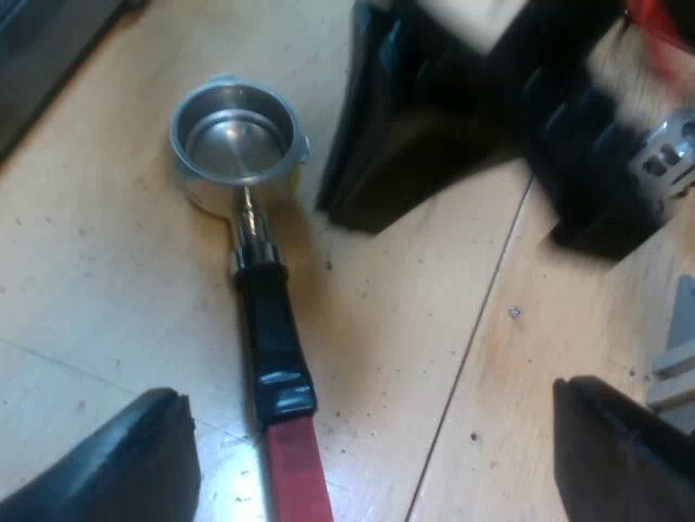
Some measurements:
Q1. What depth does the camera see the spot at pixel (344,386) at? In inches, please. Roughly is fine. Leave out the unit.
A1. 12

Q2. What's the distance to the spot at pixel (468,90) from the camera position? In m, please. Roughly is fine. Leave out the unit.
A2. 0.17

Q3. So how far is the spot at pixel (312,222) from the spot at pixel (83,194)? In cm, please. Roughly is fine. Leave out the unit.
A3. 11

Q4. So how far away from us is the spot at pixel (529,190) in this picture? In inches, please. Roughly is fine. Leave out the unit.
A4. 15

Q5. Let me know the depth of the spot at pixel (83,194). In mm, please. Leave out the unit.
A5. 317

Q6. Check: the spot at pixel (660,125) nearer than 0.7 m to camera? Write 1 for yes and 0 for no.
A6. 1

